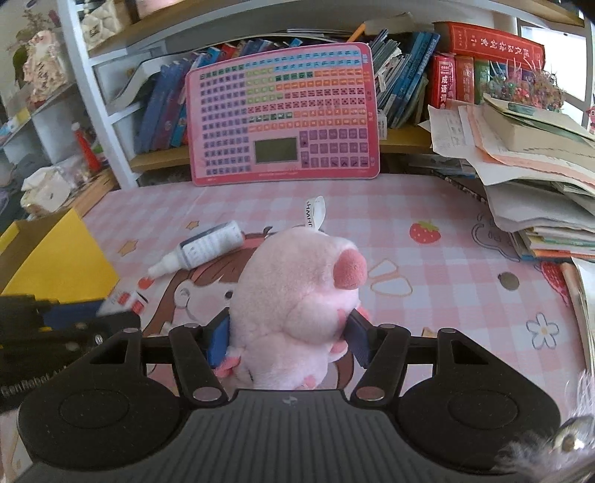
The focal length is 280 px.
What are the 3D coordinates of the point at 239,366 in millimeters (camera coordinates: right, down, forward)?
(-22, 53, 115)

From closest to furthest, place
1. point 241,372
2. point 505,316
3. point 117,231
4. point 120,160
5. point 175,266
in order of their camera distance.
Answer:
point 241,372 < point 505,316 < point 175,266 < point 117,231 < point 120,160

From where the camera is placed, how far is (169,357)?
3.29 inches

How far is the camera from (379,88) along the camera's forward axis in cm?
39.3

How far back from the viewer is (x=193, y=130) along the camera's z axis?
43.8 cm

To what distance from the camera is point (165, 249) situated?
354 mm

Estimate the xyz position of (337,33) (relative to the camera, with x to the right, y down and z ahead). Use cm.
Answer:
(8.6, -37.3, 37.2)

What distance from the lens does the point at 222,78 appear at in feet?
1.301

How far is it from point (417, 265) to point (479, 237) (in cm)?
9.9

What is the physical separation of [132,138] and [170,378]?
58.6 centimetres

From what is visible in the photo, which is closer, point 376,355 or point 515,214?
point 376,355

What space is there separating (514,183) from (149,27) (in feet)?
1.985

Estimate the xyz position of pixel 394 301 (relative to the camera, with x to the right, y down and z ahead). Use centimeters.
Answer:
(9.8, 4.9, 23.9)

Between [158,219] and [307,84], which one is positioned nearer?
[307,84]

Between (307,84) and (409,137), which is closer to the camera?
(307,84)

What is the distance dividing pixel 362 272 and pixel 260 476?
93 mm

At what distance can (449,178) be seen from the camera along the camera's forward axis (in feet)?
1.196

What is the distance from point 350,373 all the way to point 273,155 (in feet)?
1.112

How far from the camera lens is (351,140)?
15.14 inches

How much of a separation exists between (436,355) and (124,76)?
30.27 inches

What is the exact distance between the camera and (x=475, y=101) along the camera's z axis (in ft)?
1.299

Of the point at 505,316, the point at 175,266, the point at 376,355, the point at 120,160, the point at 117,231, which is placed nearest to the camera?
the point at 376,355

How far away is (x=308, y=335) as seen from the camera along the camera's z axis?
0.112 m
